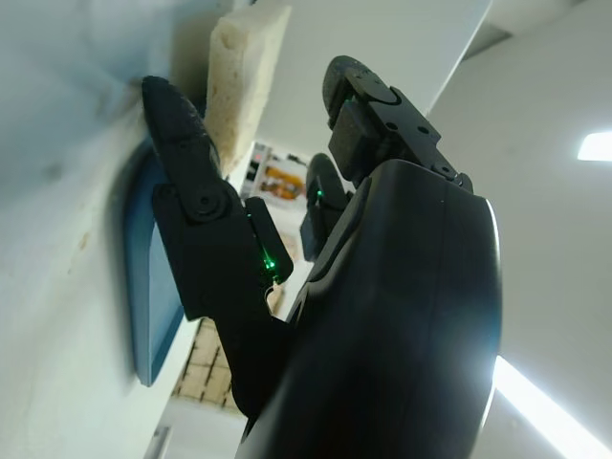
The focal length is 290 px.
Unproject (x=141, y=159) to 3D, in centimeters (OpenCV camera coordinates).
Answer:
(-6.5, -2.8, 12.1)

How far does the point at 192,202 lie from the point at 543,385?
3.106 m

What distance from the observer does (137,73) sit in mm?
96

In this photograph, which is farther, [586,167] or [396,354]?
[586,167]

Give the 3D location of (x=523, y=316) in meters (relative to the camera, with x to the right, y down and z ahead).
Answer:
(1.896, 0.768, 2.363)

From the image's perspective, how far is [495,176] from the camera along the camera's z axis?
282.2cm

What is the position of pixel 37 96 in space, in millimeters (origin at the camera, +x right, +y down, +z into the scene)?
(-57, -28, 62)

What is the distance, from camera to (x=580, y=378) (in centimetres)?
200.4

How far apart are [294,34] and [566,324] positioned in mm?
2973

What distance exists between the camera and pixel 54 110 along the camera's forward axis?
6.8cm

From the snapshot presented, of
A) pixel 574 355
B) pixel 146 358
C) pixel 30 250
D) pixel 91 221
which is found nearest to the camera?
pixel 30 250

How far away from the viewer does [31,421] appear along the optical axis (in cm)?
10.2

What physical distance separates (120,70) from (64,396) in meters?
0.138

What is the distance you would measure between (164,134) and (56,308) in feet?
0.235

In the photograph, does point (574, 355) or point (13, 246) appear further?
point (574, 355)

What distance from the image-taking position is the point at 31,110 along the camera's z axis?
0.062 meters

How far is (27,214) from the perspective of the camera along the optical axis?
7.0 centimetres

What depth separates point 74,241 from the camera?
9.4 cm

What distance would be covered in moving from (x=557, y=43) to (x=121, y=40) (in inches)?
156.09

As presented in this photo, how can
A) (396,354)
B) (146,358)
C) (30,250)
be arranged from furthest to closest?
(146,358)
(30,250)
(396,354)

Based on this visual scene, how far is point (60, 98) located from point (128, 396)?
0.903ft

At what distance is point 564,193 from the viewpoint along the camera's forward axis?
2.356 metres

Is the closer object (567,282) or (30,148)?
(30,148)
